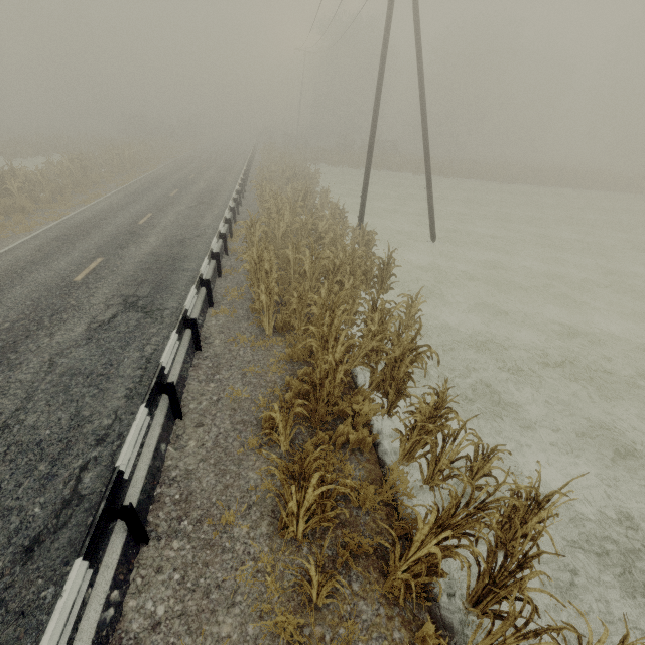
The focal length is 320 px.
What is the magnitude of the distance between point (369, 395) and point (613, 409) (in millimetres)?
5971

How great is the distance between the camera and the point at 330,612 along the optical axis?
12.1 ft

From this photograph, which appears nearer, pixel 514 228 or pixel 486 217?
pixel 514 228

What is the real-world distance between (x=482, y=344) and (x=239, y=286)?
761 centimetres

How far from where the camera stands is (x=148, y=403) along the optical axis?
4988 millimetres

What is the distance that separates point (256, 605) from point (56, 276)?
10430 millimetres

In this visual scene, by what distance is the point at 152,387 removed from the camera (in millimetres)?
5250

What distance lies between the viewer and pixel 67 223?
556 inches

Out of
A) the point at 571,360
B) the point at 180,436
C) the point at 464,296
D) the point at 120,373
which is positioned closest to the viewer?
the point at 180,436

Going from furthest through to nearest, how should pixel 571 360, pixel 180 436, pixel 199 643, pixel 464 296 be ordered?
pixel 464 296 → pixel 571 360 → pixel 180 436 → pixel 199 643

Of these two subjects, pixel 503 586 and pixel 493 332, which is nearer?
pixel 503 586

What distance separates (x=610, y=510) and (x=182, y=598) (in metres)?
6.69

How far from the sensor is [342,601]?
12.4ft

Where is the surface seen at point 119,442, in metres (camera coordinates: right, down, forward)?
(-3.24, 1.92, 5.15)

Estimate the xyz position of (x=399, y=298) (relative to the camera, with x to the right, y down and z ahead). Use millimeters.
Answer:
(2745, -843, 11484)

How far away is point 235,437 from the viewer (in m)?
5.57

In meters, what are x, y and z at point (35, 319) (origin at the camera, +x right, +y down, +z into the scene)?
(-6.85, -0.06, 7.70)

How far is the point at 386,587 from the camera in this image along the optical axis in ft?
12.7

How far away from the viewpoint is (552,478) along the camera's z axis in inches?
231

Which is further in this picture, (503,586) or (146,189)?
(146,189)

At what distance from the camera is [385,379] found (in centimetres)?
665
